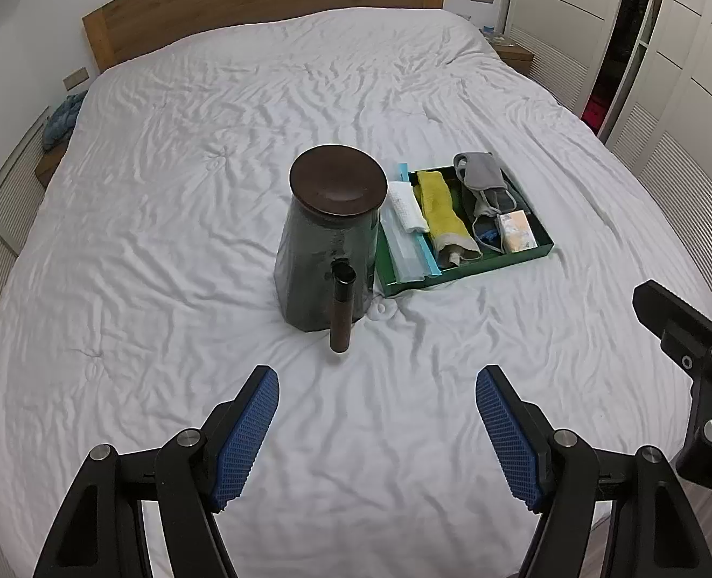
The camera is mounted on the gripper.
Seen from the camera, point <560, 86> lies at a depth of 128.8 centimetres.
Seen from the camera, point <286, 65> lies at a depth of 90.4 centimetres.
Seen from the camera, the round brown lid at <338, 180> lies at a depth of 27.8 centimetres.
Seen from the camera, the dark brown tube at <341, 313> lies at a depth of 33.1 centimetres.
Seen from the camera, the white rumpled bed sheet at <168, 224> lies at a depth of 54.9 centimetres.
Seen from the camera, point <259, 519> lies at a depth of 31.0 centimetres.
